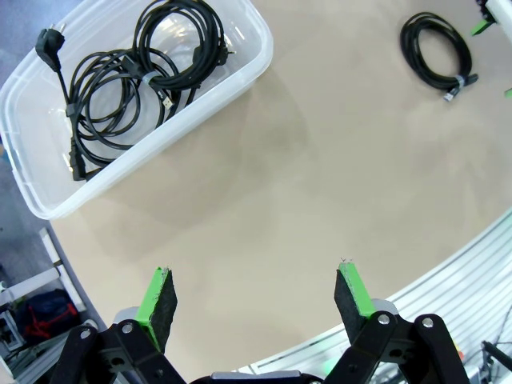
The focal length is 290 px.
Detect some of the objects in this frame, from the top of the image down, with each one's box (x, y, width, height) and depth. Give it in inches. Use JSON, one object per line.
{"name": "clear plastic bin", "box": [0, 0, 273, 219], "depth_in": 12.7}
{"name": "coiled black cable", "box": [36, 0, 194, 181], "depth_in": 12.3}
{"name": "coiled black cable", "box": [400, 12, 78, 89], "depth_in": 13.1}
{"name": "dark blue bag", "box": [15, 290, 66, 56], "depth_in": 46.9}

